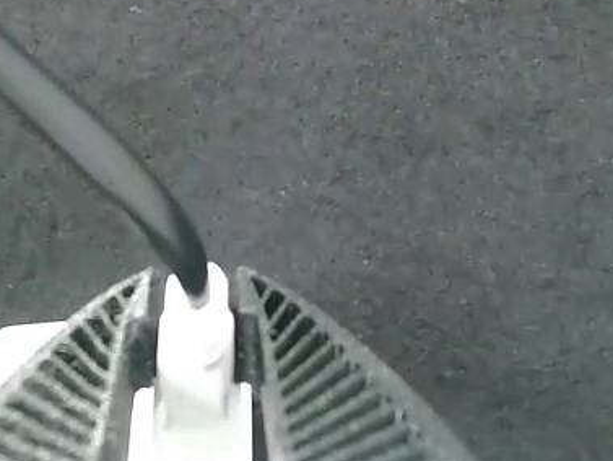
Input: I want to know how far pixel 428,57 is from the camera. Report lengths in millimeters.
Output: 169 mm
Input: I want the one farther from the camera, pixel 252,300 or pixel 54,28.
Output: pixel 54,28
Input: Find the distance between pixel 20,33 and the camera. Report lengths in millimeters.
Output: 164 mm
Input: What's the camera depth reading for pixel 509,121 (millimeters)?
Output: 167 mm
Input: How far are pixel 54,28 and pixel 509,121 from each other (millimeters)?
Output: 105 mm
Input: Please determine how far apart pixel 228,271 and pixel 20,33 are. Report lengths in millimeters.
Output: 73 mm
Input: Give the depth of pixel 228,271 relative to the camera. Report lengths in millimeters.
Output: 157 mm
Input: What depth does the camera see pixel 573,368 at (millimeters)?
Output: 158 mm
